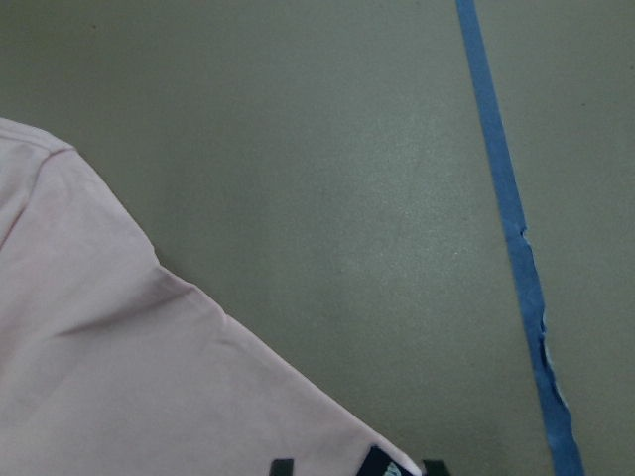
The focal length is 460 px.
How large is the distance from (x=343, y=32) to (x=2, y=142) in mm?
189

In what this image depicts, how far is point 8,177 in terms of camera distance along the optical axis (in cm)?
22.3

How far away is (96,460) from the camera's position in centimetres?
16.6

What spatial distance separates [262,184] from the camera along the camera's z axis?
21.5 centimetres

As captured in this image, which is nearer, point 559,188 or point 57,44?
point 559,188

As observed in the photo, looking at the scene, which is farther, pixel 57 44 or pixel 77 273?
pixel 57 44

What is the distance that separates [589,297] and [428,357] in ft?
0.23

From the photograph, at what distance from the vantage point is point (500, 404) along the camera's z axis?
0.17 meters

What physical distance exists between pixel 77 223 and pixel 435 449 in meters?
0.18

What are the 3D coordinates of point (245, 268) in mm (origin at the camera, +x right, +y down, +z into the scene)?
(-31, 14, 197)

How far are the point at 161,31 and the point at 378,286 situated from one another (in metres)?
0.20

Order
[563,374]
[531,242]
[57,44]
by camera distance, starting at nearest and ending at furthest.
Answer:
[563,374] < [531,242] < [57,44]

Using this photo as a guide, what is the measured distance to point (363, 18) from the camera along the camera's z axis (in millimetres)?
261

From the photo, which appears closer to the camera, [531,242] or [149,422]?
[149,422]

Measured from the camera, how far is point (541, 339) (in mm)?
176

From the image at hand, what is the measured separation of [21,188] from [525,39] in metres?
0.27

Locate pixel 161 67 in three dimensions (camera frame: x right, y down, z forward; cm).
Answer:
(-8.7, -9.3, 25.3)

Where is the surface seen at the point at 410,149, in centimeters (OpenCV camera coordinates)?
(4.4, -4.2, 21.9)

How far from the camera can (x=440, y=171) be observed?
0.21 meters

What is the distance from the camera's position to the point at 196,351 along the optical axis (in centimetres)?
18.2

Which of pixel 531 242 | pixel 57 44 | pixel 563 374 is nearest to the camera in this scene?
pixel 563 374

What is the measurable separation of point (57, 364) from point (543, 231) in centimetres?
20.8

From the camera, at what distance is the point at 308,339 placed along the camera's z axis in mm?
182
